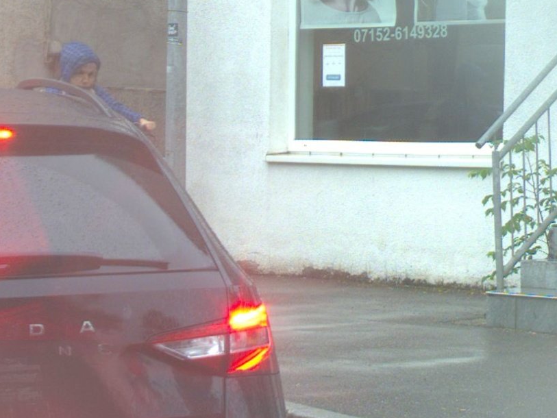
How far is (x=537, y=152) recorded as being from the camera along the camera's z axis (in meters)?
14.1

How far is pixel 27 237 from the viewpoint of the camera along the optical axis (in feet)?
17.9

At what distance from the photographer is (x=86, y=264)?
18.2 feet

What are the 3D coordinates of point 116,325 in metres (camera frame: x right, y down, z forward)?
(-0.38, 0.27, 5.50)

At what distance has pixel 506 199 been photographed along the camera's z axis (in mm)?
15476

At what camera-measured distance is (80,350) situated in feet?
18.1

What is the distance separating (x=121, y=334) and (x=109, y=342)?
0.20ft

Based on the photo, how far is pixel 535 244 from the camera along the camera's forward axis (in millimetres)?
15320

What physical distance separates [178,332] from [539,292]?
26.4 feet

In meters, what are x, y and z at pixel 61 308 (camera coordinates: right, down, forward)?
(-0.50, 0.23, 5.49)

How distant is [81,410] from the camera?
5.56 meters

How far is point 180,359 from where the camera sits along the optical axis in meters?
5.59

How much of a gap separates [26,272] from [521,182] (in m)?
10.2

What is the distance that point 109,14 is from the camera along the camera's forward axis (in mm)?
20324

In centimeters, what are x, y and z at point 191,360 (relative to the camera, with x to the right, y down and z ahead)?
(-21, 36, 562)

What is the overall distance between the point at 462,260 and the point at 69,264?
1035 cm
